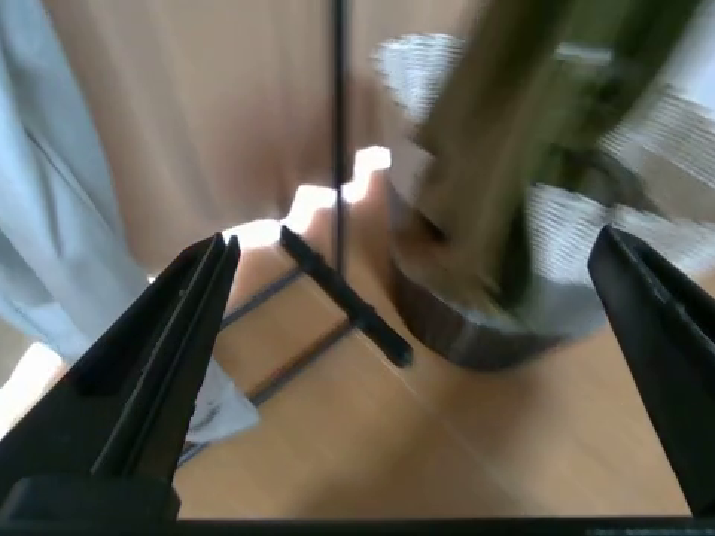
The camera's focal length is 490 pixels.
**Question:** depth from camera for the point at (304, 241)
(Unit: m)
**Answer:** Approx. 1.030 meters

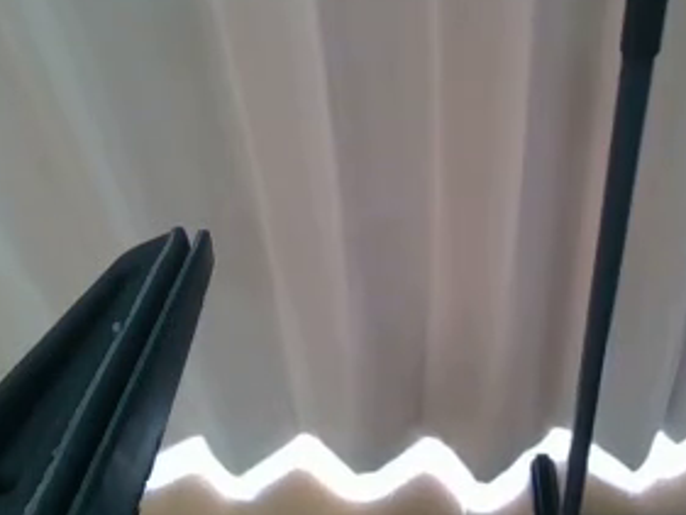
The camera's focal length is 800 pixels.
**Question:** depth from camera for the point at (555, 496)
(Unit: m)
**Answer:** Approx. 1.114 meters

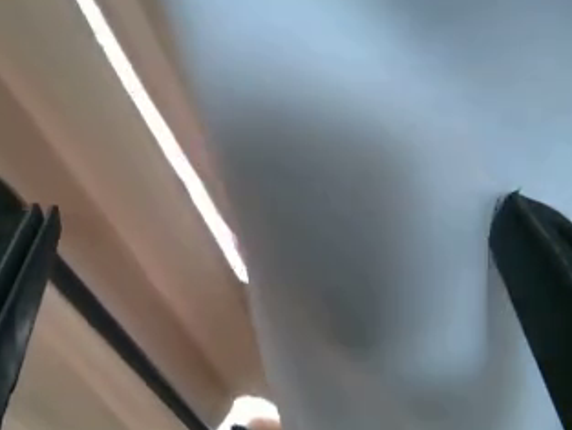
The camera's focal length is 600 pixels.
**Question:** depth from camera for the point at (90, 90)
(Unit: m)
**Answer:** Approx. 0.654 meters

